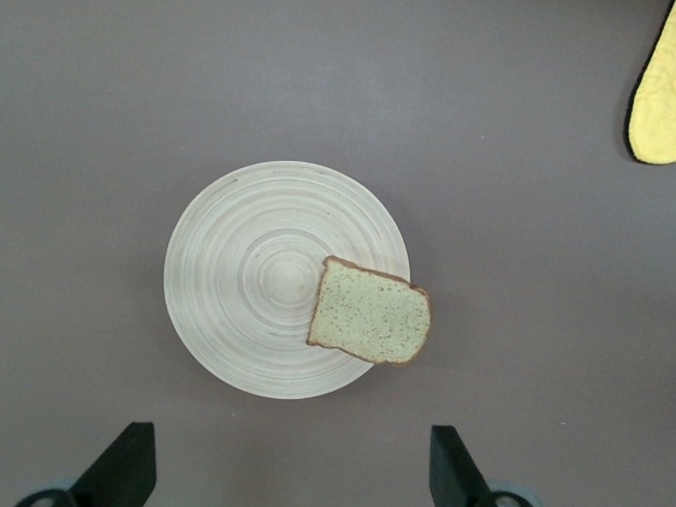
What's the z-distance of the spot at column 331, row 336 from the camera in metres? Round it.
0.58 m
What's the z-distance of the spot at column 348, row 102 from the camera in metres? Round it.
0.57 m
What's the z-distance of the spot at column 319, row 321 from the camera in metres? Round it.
0.58 m
